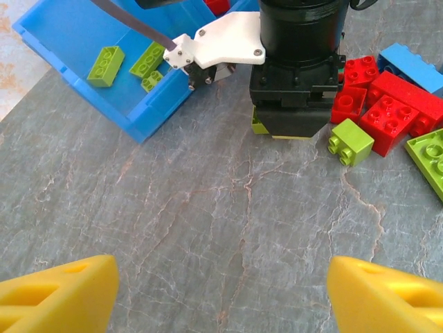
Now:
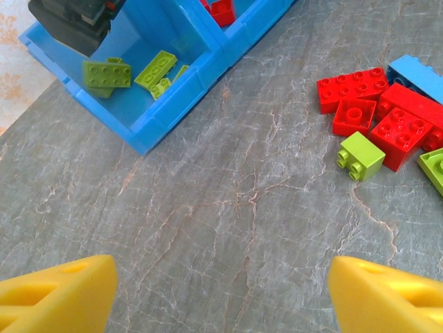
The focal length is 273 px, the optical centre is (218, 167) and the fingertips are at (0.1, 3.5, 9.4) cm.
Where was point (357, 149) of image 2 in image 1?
[347, 135]
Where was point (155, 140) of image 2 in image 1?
[152, 128]
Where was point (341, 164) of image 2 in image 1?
[333, 150]
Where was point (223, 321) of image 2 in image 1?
[220, 300]
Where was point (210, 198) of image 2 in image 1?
[207, 184]
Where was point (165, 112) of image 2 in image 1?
[161, 100]
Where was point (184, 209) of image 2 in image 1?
[181, 196]
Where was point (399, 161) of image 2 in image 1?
[387, 146]
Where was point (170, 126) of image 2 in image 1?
[167, 115]
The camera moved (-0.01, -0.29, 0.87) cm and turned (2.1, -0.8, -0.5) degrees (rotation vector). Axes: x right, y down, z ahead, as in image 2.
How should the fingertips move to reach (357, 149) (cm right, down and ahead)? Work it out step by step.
Same point in image 1: (347, 135)
Lens distortion: small
With the camera's turn undone = (347, 135) rotated by (-2.1, 0.8, 0.5) degrees = (351, 146)
Parallax in x = 351 - 357 = -6 px, too small to triangulate
Depth by eye: about 23.0 cm
Right of the camera = (x - centre x) * depth / focal length = (357 - 218) * 23.0 / 273 = 11.7 cm
Down from the camera = (y - centre y) * depth / focal length = (149 - 167) * 23.0 / 273 = -1.5 cm
Offset = (right, down, depth) - fingertips = (11.7, -1.5, 23.0) - (0.1, 3.5, 9.4) = (11.6, -5.0, 13.6) cm
Between the fingers? no
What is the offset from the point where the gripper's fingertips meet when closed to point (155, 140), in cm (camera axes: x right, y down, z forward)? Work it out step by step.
Same point in image 1: (152, 128)
Lens distortion: small
With the camera's turn undone = (152, 128) rotated by (-2.1, 0.8, 0.5) degrees = (157, 138)
Parallax in x = 157 - 155 = 2 px, too small to triangulate
Depth by eye: about 32.0 cm
Right of the camera = (x - centre x) * depth / focal length = (155 - 218) * 32.0 / 273 = -7.4 cm
Down from the camera = (y - centre y) * depth / focal length = (140 - 167) * 32.0 / 273 = -3.2 cm
Offset = (right, down, depth) - fingertips = (-7.4, -3.2, 32.0) - (0.1, 3.5, 9.4) = (-7.5, -6.7, 22.6) cm
Between the fingers? no
